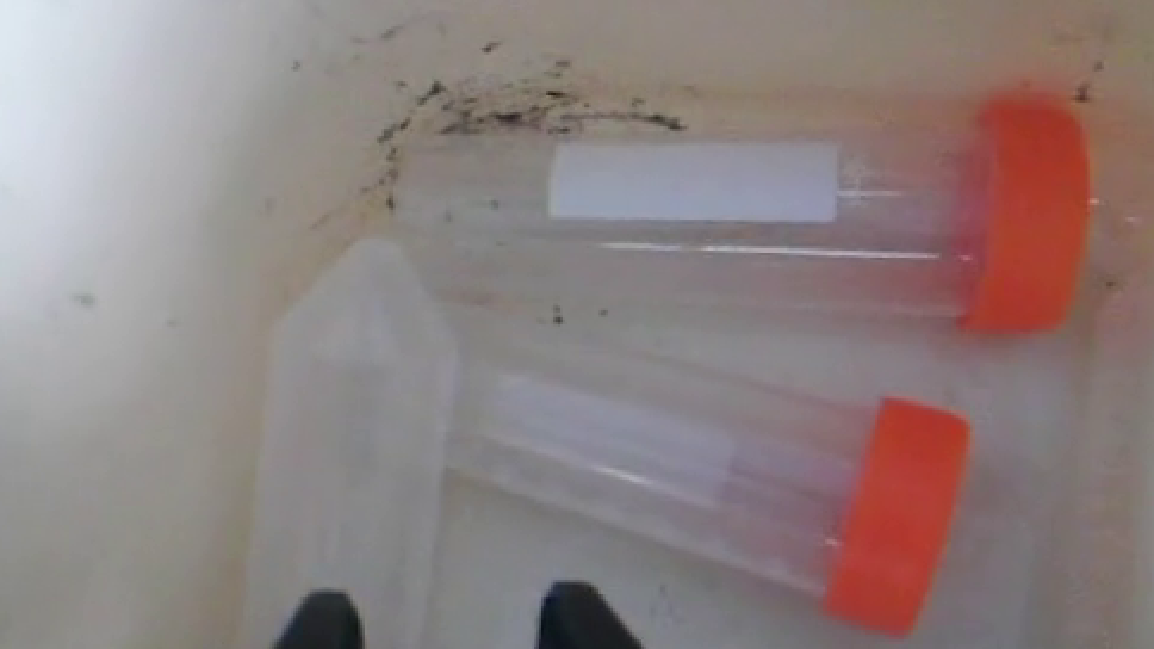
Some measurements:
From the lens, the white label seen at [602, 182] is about 8.0 inches away.
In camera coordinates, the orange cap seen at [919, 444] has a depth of 7.0 inches.
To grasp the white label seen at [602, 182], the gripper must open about 0.5 inches.
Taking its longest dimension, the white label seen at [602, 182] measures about 1.9 inches.
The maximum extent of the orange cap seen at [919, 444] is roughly 1.4 inches.
